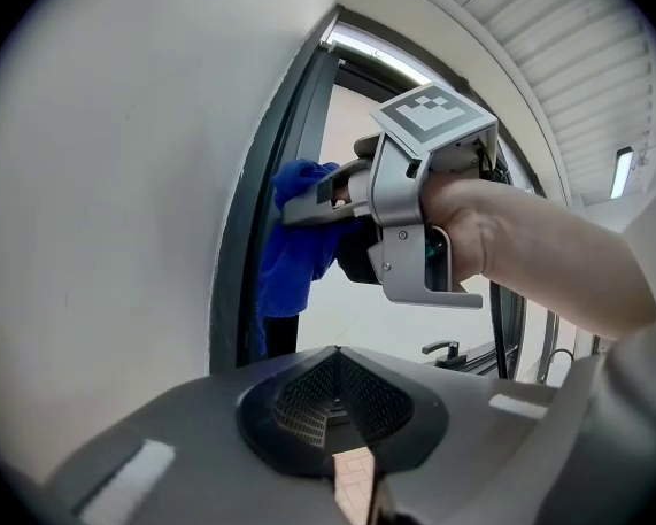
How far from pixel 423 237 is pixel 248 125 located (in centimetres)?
24.6

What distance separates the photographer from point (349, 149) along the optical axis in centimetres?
35.0

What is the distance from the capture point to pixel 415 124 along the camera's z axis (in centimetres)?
10.0

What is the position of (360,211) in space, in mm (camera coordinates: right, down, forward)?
(26, -41, 136)

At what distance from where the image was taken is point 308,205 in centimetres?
15.0

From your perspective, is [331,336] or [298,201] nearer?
[298,201]

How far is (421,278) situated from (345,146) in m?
0.36

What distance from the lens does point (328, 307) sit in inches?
11.66

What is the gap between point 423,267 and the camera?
0.11 metres

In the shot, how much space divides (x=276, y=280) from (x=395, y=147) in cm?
14.4

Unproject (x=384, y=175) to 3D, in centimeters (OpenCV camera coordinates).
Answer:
(3.8, -6.0, 10.9)

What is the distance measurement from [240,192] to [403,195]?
17.3 centimetres

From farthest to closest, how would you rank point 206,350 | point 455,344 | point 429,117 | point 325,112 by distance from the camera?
1. point 455,344
2. point 325,112
3. point 206,350
4. point 429,117

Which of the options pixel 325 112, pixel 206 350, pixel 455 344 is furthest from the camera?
pixel 455 344

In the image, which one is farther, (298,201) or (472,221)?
(298,201)

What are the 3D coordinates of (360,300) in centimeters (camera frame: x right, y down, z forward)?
(6.0, 7.1, 31.7)

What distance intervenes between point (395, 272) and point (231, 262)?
16.1cm

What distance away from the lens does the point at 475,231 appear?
10.1cm

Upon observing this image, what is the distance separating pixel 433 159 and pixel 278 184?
134mm

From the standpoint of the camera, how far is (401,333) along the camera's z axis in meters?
0.34

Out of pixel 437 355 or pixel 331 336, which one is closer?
pixel 331 336

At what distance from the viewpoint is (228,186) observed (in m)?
0.17

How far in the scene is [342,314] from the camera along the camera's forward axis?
303mm
